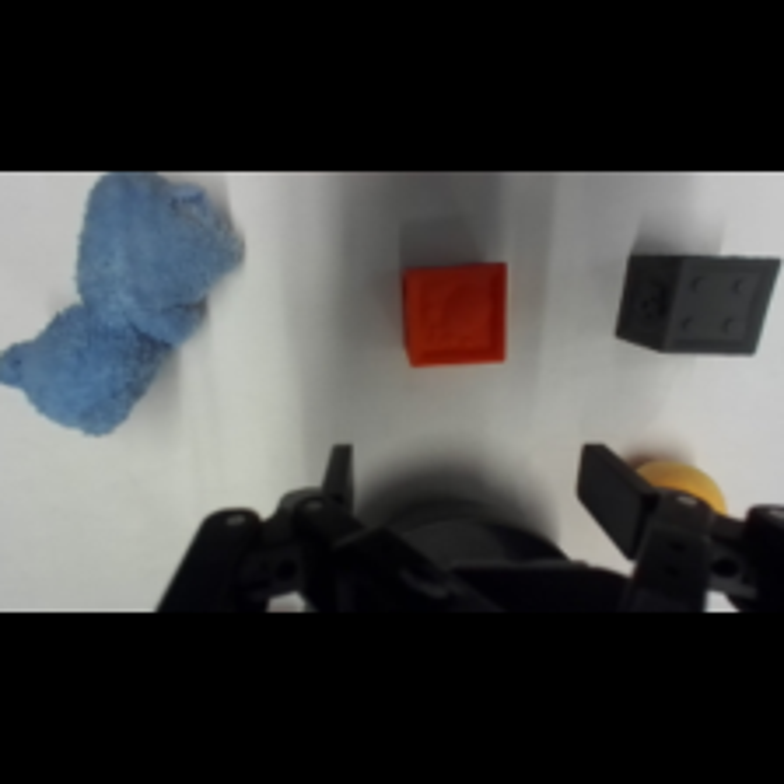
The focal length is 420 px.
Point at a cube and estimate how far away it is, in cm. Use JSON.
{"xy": [670, 302], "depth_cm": 24.3}
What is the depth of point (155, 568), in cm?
33.2
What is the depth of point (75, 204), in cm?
26.8
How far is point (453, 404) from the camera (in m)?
0.303
